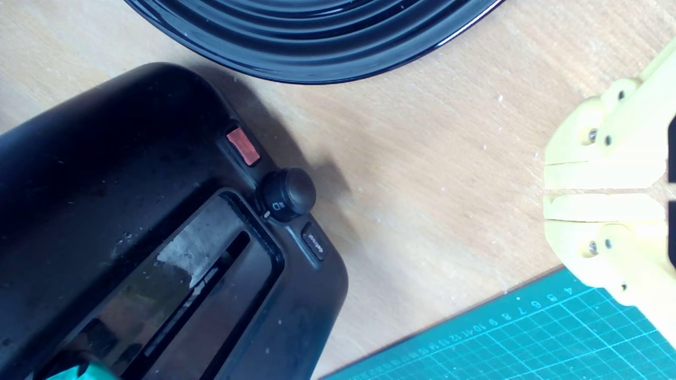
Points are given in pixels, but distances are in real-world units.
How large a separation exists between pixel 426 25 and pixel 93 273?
0.694ft

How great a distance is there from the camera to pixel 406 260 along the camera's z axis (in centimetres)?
35.2

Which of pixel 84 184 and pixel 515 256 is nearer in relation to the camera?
pixel 84 184

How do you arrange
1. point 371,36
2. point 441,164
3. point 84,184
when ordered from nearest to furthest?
point 84,184 < point 371,36 < point 441,164

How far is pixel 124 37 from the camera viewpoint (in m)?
0.339

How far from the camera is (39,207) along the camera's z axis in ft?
0.573

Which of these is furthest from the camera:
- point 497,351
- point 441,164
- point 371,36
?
point 497,351

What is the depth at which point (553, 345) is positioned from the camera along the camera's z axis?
0.335 meters

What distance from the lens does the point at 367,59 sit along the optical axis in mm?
243

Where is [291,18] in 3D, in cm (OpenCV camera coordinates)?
(-2.2, -11.2, 24.8)

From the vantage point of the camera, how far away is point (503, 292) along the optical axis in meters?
0.329

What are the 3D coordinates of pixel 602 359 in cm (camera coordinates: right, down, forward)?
(22.9, 13.5, 32.1)

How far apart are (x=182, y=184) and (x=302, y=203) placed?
0.081m

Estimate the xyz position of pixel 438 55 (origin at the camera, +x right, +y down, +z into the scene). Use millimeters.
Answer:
(70, -88, 245)

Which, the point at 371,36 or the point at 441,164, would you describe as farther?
the point at 441,164

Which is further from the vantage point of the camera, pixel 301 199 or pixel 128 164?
pixel 301 199

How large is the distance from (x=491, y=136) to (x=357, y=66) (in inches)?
3.95

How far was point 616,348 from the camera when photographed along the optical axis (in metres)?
0.310

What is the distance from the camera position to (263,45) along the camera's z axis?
0.861 ft

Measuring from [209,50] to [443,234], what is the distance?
22.7 centimetres

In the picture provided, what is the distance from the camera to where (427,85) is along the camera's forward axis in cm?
25.8

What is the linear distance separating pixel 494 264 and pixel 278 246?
0.175m

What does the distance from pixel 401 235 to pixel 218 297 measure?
0.559 feet
